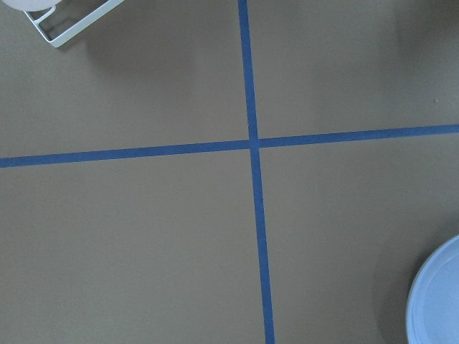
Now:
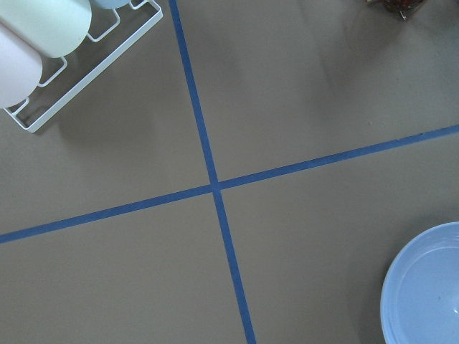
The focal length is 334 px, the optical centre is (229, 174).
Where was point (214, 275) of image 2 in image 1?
[238, 237]
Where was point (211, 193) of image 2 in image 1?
[248, 150]
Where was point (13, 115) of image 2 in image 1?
[35, 23]
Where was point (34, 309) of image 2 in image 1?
[41, 243]
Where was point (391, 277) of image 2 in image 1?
[426, 270]
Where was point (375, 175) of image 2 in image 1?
[429, 160]
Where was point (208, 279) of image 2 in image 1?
[231, 241]
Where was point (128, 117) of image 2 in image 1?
[167, 47]
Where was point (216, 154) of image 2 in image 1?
[260, 107]
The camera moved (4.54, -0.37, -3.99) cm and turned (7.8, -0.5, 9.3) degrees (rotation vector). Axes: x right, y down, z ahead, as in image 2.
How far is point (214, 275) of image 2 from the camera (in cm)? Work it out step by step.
In image 1: (238, 237)
Lens distortion: small
With the camera's turn undone = (238, 237) rotated by (-7.8, 0.5, -9.3) degrees = (255, 283)
Disparity in x = 255 − 214 = 41 px
Pixels from centre = 255 − 229 = 26 px
Depth = (focal length × move right − pixels from centre × move ahead) ÷ disparity = (334 × 4.54 − 26 × (-3.99)) ÷ 41 = (1516.36 − (-103.74)) ÷ 41 = 1620.1 ÷ 41 = 39.5 cm
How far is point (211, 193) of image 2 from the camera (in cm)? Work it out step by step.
In image 1: (248, 150)
Lens distortion: small
With the camera's turn undone = (248, 150) rotated by (-7.8, 0.5, -9.3) degrees = (250, 192)
Disparity in x = 250 − 211 = 39 px
Pixels from centre = 250 − 229 = 21 px
Depth = (focal length × move right − pixels from centre × move ahead) ÷ disparity = (334 × 4.54 − 21 × (-3.99)) ÷ 39 = (1516.36 − (-83.79)) ÷ 39 = 1600.15 ÷ 39 = 41.0 cm
